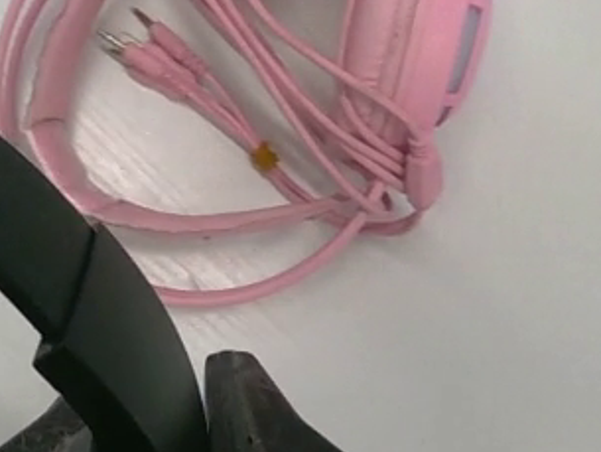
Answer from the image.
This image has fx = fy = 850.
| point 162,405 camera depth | 0.102 meters |
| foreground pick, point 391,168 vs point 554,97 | Point 391,168 |
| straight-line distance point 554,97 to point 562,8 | 0.044 meters |
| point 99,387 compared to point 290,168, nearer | Point 99,387 |
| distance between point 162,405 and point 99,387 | 0.013 meters |
